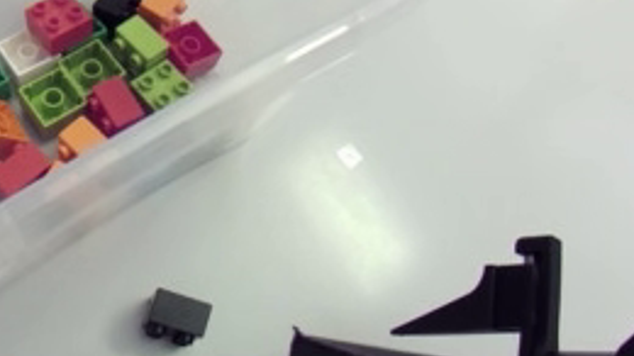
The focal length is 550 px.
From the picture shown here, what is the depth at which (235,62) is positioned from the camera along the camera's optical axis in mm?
387

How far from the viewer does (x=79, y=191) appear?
0.145 m

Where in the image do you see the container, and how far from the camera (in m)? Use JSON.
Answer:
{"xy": [320, 40], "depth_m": 0.194}

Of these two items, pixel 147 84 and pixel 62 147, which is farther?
pixel 147 84

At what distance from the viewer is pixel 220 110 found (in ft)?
0.570

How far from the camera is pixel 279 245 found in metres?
0.352

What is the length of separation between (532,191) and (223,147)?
28.9cm

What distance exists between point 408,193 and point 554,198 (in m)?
0.173

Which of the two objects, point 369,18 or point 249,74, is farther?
point 369,18

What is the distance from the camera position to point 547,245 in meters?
0.256

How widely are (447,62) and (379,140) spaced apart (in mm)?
123

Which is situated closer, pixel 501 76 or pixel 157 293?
pixel 157 293

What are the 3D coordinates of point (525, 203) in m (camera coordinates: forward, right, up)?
(0.462, 0.186, -0.019)

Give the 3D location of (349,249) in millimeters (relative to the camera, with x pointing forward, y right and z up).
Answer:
(373, 23, -47)

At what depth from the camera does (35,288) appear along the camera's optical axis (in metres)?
0.279

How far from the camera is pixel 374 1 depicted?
213 mm

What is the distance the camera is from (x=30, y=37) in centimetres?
30.9

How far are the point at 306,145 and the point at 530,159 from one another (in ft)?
0.752
